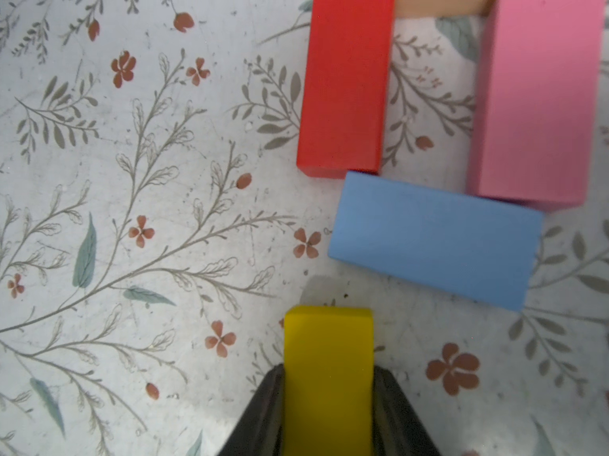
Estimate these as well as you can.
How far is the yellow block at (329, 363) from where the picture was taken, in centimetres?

8.4

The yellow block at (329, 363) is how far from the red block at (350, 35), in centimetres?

10.3

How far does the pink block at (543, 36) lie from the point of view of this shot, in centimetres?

7.9

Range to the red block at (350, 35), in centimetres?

9.2

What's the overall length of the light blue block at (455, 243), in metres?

0.060

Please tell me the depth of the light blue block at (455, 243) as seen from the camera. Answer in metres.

0.081

